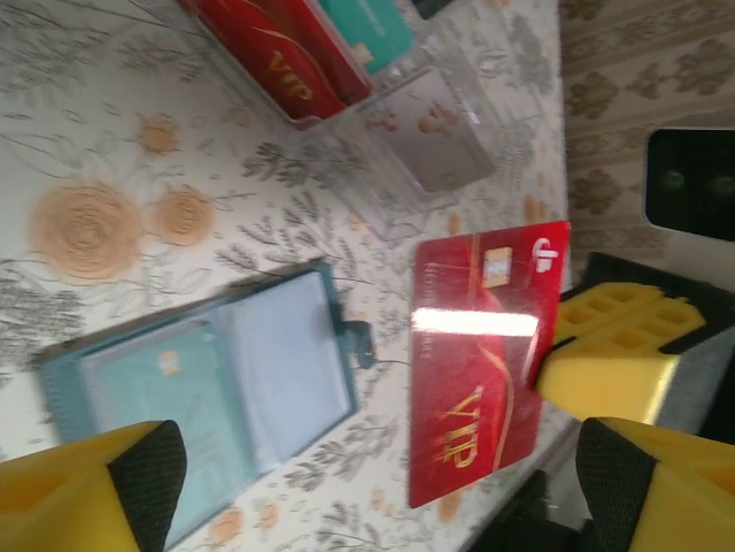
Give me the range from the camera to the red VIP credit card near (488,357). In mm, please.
Roughly 130 mm.
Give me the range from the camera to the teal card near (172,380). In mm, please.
Roughly 203 mm.
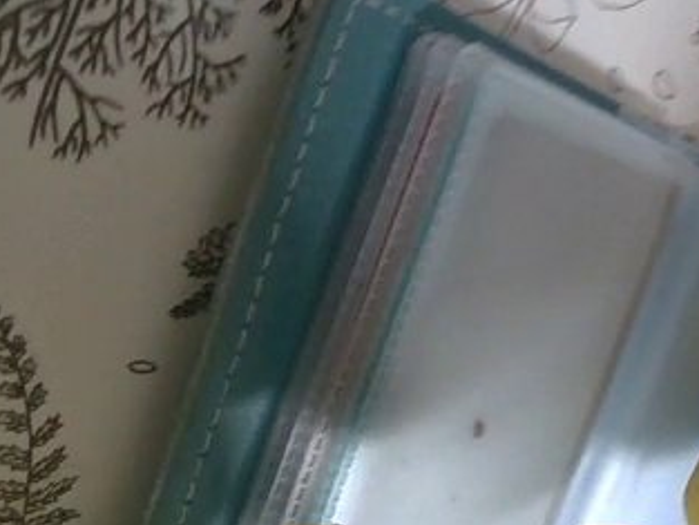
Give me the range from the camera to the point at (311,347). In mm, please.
Roughly 103 mm.
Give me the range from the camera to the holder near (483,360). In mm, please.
Roughly 120 mm.
